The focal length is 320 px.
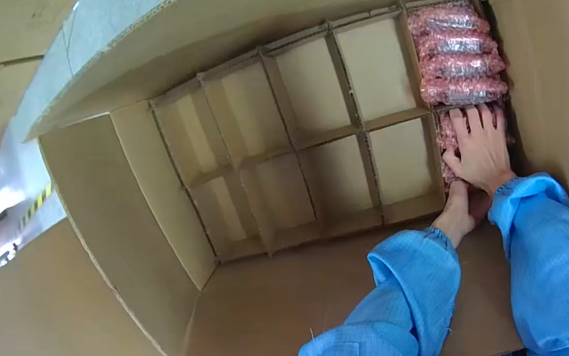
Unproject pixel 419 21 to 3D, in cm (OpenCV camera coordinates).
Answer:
(17.8, -23.1, 38.9)

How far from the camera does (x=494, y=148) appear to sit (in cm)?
39.6

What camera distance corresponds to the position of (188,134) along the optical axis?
0.64 meters

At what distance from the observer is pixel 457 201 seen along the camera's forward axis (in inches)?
16.00

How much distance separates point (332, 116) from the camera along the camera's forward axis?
1.879 ft

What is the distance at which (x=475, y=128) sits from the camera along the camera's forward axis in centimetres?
41.4

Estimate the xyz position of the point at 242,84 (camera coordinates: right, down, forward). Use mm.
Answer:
(-86, -178, 595)

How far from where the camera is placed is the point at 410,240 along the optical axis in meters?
0.35

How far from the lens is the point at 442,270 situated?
1.070 ft

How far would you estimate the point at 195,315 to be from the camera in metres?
0.51

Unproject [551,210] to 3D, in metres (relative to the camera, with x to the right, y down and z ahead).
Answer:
(0.281, 0.028, 0.251)

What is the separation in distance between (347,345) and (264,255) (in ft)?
1.16

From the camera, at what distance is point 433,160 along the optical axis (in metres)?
0.54
